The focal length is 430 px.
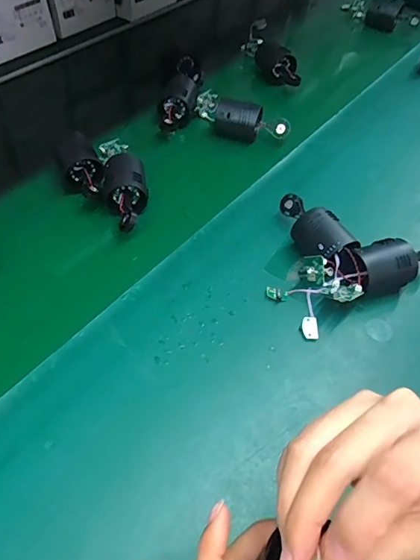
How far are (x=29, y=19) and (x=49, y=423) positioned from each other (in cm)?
78.4

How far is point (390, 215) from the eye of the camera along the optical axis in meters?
0.61

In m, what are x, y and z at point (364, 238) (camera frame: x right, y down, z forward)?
(0.222, -0.059, 0.621)

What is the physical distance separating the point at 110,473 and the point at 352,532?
0.929 feet

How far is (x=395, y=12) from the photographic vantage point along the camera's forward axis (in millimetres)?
1020

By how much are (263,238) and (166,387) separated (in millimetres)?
246

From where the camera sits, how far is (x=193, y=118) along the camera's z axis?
28.15 inches

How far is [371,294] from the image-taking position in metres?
0.49

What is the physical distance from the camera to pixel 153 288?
0.50 m

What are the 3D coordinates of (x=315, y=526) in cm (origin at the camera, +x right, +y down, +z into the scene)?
(4.1, 9.7, 17.1)

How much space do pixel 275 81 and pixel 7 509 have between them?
0.79 m

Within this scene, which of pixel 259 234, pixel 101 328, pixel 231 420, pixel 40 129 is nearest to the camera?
pixel 231 420

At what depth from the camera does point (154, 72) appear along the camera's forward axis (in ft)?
3.52

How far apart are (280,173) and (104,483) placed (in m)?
0.47

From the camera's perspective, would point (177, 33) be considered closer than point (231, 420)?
No

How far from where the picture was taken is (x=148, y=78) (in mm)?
1083

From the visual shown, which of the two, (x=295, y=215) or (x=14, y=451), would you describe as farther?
(x=295, y=215)

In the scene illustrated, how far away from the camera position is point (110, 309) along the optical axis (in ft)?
1.59

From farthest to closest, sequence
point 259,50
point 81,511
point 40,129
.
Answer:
point 40,129, point 259,50, point 81,511

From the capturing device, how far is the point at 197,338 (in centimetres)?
46.7

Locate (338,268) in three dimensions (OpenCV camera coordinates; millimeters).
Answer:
(149, -13, 502)

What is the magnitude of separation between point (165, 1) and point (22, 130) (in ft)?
1.55

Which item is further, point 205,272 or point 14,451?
point 205,272
